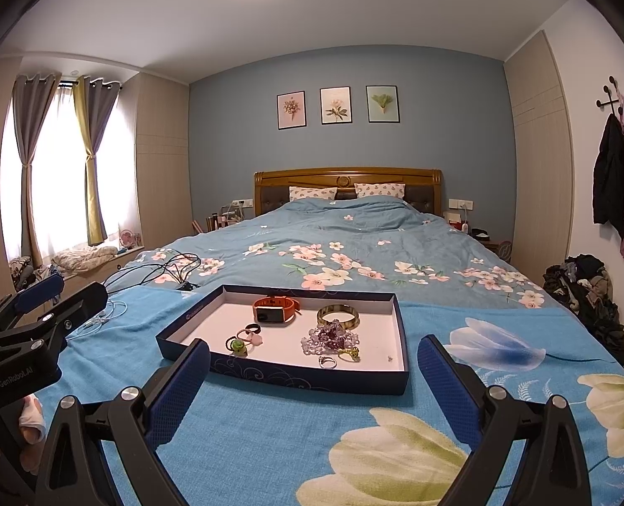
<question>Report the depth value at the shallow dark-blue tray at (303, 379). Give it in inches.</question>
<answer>9.0 inches</answer>
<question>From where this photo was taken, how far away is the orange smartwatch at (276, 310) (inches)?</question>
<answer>14.1 inches</answer>
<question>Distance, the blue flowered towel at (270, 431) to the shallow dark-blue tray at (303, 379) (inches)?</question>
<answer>2.5 inches</answer>
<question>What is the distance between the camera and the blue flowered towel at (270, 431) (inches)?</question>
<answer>7.1 inches</answer>
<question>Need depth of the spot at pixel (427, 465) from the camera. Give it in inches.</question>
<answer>5.1 inches</answer>
